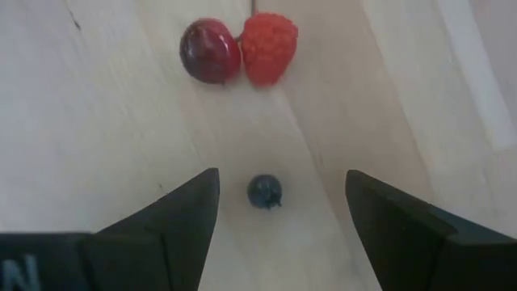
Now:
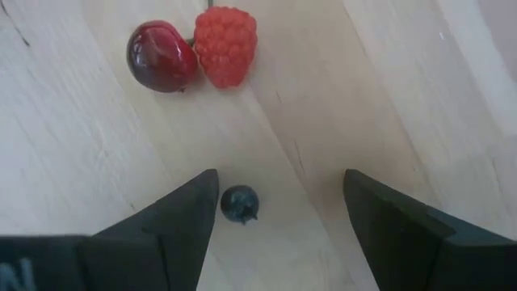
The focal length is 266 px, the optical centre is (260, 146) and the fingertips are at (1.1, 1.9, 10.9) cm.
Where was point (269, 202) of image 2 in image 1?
[291, 191]
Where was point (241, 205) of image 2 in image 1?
[267, 192]
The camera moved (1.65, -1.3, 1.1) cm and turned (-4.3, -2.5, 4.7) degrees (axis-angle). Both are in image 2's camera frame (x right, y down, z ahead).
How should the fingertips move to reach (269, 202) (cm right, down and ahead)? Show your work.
Match in image 1: (291, 191)
Lens distortion: small
With the camera's turn undone = (291, 191) rotated by (4.3, 2.5, -4.7) degrees = (305, 168)
Shift in x = 305 − 269 = 36 px
Pixels from centre = 305 − 260 = 45 px
Depth = (focal length × move right − pixels from centre × move ahead) ÷ shift = (266 × 1.65 − 45 × 1.1) ÷ 36 = (438.9 − 49.5) ÷ 36 = 389.4 ÷ 36 = 10.8 cm
Right of the camera = (x − centre x) × depth ÷ focal length = (269 − 260) × 10.8 ÷ 266 = 0.4 cm
Down from the camera = (y − centre y) × depth ÷ focal length = (202 − 146) × 10.8 ÷ 266 = 2.3 cm
Offset = (right, down, depth) − fingertips = (0.4, 2.3, 10.8) − (1.1, 1.9, 10.9) = (-0.7, 0.4, -0.1) cm
Between the fingers? yes
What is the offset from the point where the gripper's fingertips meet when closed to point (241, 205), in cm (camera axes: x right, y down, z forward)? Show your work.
Match in image 1: (267, 192)
Lens distortion: small
With the camera's turn undone = (267, 192) rotated by (4.3, 2.5, -4.7) degrees = (281, 171)
Shift in x = 281 − 241 = 40 px
Pixels from centre = 281 − 260 = 21 px
Depth = (focal length × move right − pixels from centre × move ahead) ÷ shift = (266 × 1.65 − 21 × 1.1) ÷ 40 = (438.9 − 23.1) ÷ 40 = 415.8 ÷ 40 = 10.4 cm
Right of the camera = (x − centre x) × depth ÷ focal length = (241 − 260) × 10.4 ÷ 266 = -0.7 cm
Down from the camera = (y − centre y) × depth ÷ focal length = (205 − 146) × 10.4 ÷ 266 = 2.3 cm
Offset = (right, down, depth) − fingertips = (-0.7, 2.3, 10.4) − (1.1, 1.9, 10.9) = (-1.8, 0.4, -0.5) cm
Between the fingers? yes
